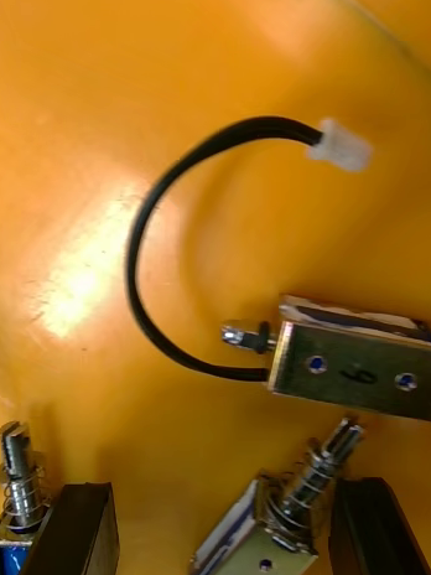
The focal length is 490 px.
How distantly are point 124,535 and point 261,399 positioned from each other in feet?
0.154

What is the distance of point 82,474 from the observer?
11.0 cm

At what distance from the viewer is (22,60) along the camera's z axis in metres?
0.090

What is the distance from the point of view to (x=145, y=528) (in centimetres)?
11.2

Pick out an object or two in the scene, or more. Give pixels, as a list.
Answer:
- black cable [134,243]

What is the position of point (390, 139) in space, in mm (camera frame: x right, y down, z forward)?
(31, -27, 85)

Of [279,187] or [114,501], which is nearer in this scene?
[279,187]

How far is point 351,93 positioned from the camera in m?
0.084

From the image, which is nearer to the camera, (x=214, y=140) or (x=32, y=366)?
(x=214, y=140)

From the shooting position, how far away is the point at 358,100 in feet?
0.277

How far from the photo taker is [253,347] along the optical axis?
0.284 feet

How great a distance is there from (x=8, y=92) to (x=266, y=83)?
49mm

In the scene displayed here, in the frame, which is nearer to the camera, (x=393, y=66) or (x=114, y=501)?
(x=393, y=66)

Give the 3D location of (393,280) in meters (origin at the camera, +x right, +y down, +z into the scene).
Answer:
(0.034, -0.001, 0.091)

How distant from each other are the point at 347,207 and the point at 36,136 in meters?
0.061

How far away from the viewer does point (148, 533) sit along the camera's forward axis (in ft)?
0.368

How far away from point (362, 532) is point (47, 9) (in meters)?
0.109

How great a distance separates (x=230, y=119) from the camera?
0.289ft
